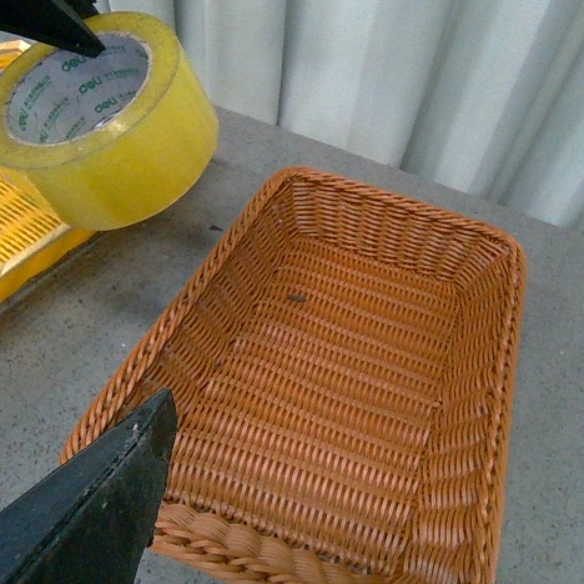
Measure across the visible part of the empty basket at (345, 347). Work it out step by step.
Actual size ~ 25.2 cm
Edge pixels: (124, 362), (511, 399)
Size in pixels = sqrt((511 - 124)**2 + (399 - 362)**2) = 389 px
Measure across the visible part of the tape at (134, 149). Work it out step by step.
Actual size ~ 10.4 cm
Edge pixels: (0, 174), (197, 80)
Size in pixels = sqrt((197 - 0)**2 + (174 - 80)**2) = 218 px
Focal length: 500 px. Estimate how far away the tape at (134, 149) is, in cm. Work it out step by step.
Distance = focal length * actual size / size in pixels = 500 * 10.4 / 218 = 23.9 cm
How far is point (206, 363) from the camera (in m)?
0.366
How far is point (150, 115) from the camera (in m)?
0.225
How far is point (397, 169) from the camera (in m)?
0.631
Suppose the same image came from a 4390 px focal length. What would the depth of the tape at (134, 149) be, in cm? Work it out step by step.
Distance = focal length * actual size / size in pixels = 4390 * 10.4 / 218 = 209.4 cm
